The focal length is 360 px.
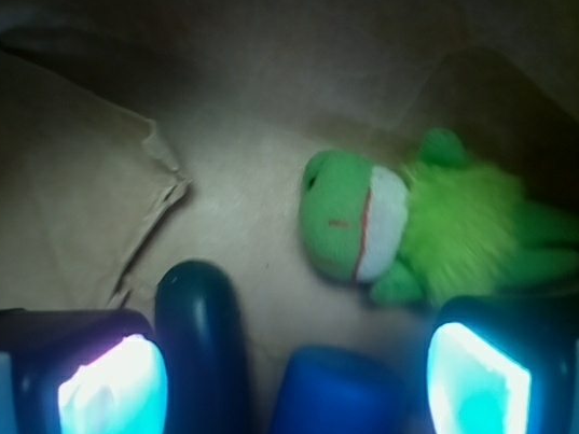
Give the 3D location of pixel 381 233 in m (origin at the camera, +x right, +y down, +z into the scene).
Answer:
(0.025, 0.004, 0.098)

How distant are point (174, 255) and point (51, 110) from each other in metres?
0.07

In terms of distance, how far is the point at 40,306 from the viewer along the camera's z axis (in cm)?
11.4

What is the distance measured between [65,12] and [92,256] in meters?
0.08

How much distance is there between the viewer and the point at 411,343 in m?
0.12

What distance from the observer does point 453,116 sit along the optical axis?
103mm

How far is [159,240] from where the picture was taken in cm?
12.1

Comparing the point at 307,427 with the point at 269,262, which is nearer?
the point at 307,427

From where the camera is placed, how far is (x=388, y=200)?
99mm

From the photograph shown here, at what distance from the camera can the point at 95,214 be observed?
120 mm

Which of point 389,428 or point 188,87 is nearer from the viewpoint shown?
point 389,428

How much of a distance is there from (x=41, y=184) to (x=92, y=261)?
0.110 feet

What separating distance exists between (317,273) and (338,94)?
0.06 m

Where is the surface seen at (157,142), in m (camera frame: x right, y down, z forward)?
(-0.046, -0.026, 0.121)

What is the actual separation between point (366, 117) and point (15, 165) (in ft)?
0.41

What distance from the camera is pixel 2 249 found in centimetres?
11.5

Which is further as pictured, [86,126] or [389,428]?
[86,126]

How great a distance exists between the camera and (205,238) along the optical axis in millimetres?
123

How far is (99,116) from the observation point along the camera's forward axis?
12.4cm

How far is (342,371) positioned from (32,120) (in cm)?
13.5

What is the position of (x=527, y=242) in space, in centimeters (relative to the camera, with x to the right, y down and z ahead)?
(6.4, 0.7, 9.5)
